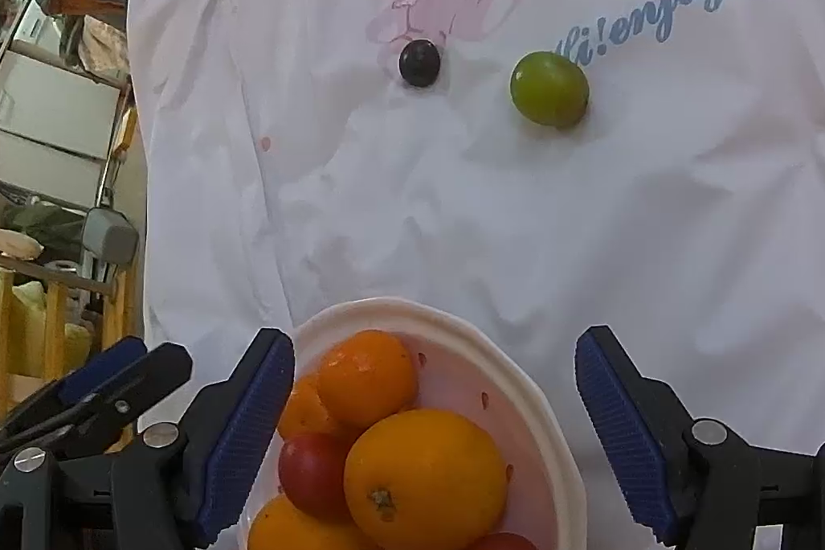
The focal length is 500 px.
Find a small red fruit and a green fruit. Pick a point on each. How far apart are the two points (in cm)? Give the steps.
Small red fruit: pixel (313, 461), depth ≈ 18.1 cm
Green fruit: pixel (549, 88), depth ≈ 19.2 cm
Gap in the image plane ≈ 18.1 cm
Depth gap = 19.2 − 18.1 = 1.1 cm
Distance = √(gap in the image plane² + depth gap²) = √(18.1² + 1.1²) = 18.1 cm
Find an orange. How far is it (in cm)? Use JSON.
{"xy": [424, 480], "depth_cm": 15.2}
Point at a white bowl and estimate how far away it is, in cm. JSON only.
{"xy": [464, 375], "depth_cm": 19.4}
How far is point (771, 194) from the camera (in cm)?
14.2
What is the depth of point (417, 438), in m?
0.164
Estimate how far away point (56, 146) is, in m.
1.955
